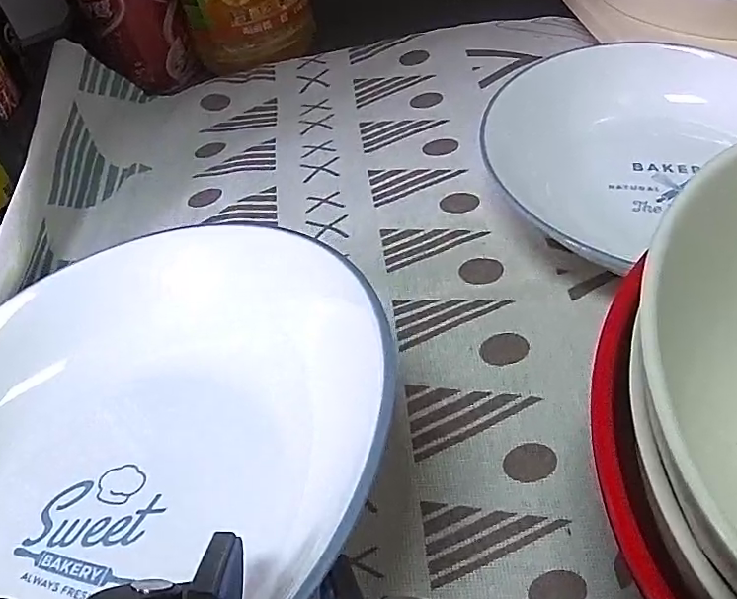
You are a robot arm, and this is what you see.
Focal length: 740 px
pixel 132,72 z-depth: 17.5 in
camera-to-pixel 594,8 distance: 15.5 in
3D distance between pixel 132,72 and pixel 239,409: 13.1 in
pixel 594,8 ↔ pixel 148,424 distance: 13.6 in
